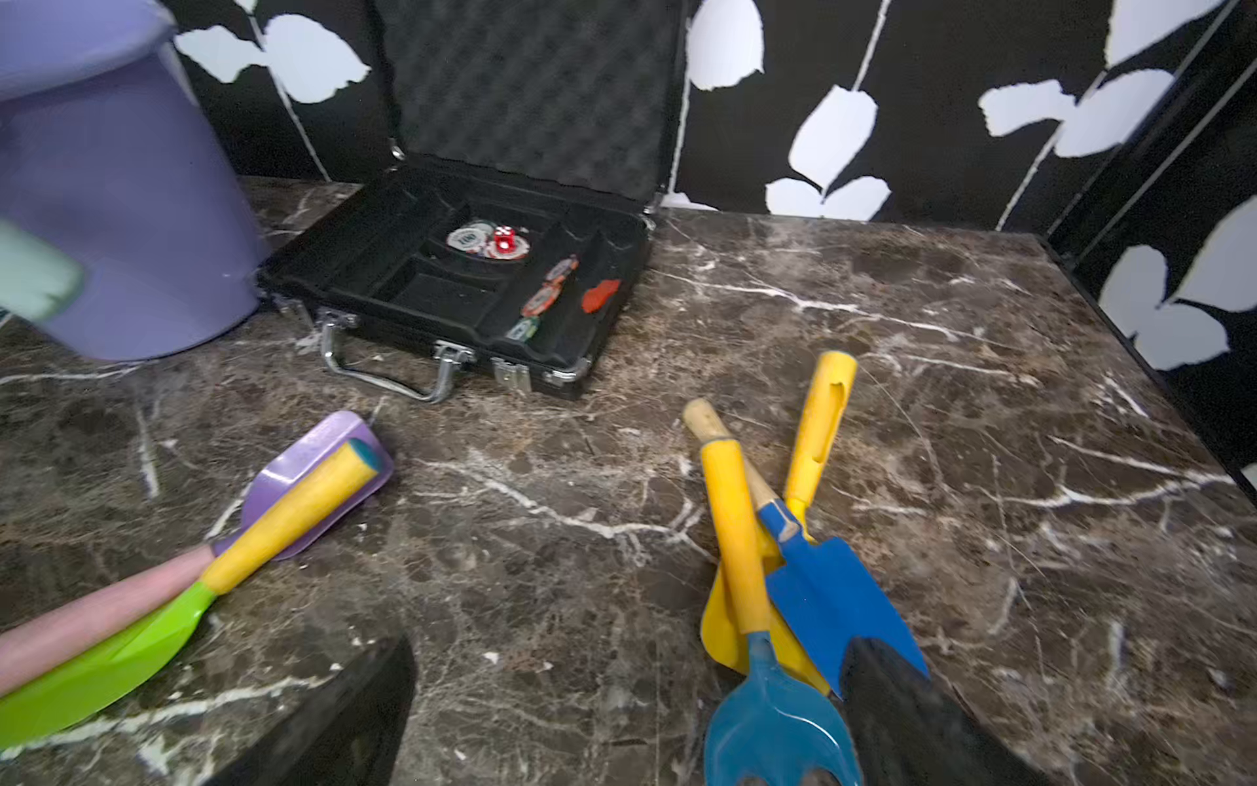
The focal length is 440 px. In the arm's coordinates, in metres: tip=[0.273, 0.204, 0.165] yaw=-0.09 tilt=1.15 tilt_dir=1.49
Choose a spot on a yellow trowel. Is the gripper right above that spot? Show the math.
Yellow trowel: pixel (819, 407)
Going straight down, the gripper lands at: (630, 732)
Offset right in the image ≈ 0.126 m
Offset up in the image ≈ 0.164 m
Image right, in the arm's axes = (cos(yaw), sin(yaw)) = (cos(-0.09), sin(-0.09)) = (0.996, -0.090)
Image up, in the arm's axes = (-sin(yaw), cos(yaw)) = (0.090, 0.996)
Move = offset right · image right + offset up · image up = 0.126 · (0.996, -0.090) + 0.164 · (0.090, 0.996) = (0.140, 0.152) m
Target = tip + move = (0.273, 0.204) + (0.140, 0.152) = (0.413, 0.356) m
Length of the move = √(0.140² + 0.152²) = 0.207 m
Lined up (within 0.02 m)? 0.207 ≥ 0.02, so no
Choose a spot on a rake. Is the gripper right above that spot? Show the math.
Rake: pixel (776, 735)
Going straight down, the gripper lands at: (630, 732)
Offset right in the image ≈ 0.069 m
Offset up in the image ≈ -0.001 m
Image right, in the arm's axes = (cos(yaw), sin(yaw)) = (cos(-0.09), sin(-0.09)) = (0.996, -0.090)
Image up, in the arm's axes = (-sin(yaw), cos(yaw)) = (0.090, 0.996)
Move = offset right · image right + offset up · image up = 0.069 · (0.996, -0.090) + (-0.001) · (0.090, 0.996) = (0.069, -0.007) m
Target = tip + move = (0.273, 0.204) + (0.069, -0.007) = (0.342, 0.197) m
Length of the move = √(0.069² + (-0.007)²) = 0.069 m
Lined up (within 0.02 m)? 0.069 ≥ 0.02, so no
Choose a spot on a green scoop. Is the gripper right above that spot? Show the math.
Green scoop: pixel (101, 666)
Going straight down, the gripper lands at: (630, 732)
Offset right in the image ≈ -0.263 m
Offset up in the image ≈ 0.021 m
Image right, in the arm's axes = (cos(yaw), sin(yaw)) = (cos(-0.09), sin(-0.09)) = (0.996, -0.090)
Image up, in the arm's axes = (-sin(yaw), cos(yaw)) = (0.090, 0.996)
Move = offset right · image right + offset up · image up = -0.263 · (0.996, -0.090) + 0.021 · (0.090, 0.996) = (-0.260, 0.045) m
Target = tip + move = (0.273, 0.204) + (-0.260, 0.045) = (0.013, 0.249) m
Length of the move = √((-0.260)² + 0.045²) = 0.264 m
Lined up (within 0.02 m)? 0.264 ≥ 0.02, so no
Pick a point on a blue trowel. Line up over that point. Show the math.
Blue trowel: pixel (831, 600)
Going straight down, the gripper lands at: (630, 732)
Offset right in the image ≈ 0.110 m
Offset up in the image ≈ 0.056 m
Image right, in the arm's axes = (cos(yaw), sin(yaw)) = (cos(-0.09), sin(-0.09)) = (0.996, -0.090)
Image up, in the arm's axes = (-sin(yaw), cos(yaw)) = (0.090, 0.996)
Move = offset right · image right + offset up · image up = 0.110 · (0.996, -0.090) + 0.056 · (0.090, 0.996) = (0.115, 0.046) m
Target = tip + move = (0.273, 0.204) + (0.115, 0.046) = (0.388, 0.250) m
Length of the move = √(0.115² + 0.046²) = 0.124 m
Lined up before moving (within 0.02 m)? 0.124 ≥ 0.02, so no
